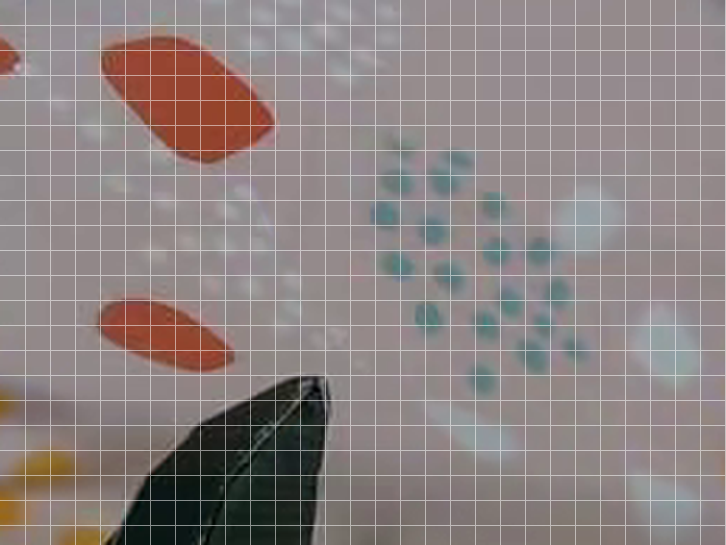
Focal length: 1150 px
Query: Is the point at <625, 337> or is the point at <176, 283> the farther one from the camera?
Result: The point at <625, 337>.
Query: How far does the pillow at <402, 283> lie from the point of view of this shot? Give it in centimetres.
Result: 23.0 centimeters.
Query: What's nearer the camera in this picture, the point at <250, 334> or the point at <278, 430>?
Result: The point at <278, 430>.
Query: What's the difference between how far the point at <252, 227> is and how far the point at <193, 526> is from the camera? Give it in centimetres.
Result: 13.1 centimeters.
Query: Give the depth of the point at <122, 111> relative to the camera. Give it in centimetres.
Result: 21.4 centimeters.
